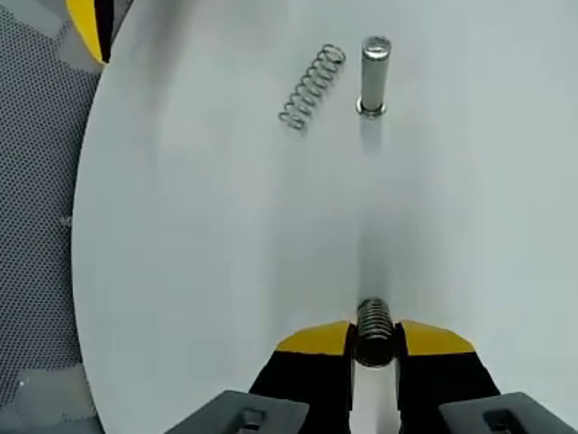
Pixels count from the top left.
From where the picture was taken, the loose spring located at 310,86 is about 16.8cm away.
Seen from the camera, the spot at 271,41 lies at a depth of 17.8cm.
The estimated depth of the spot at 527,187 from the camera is 13.4cm.
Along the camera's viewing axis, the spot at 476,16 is 14.9cm out.
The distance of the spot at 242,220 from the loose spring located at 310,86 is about 8.5cm.
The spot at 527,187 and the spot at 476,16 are 12.5cm apart.
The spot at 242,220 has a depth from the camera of 16.8cm.
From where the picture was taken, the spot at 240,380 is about 16.0cm away.
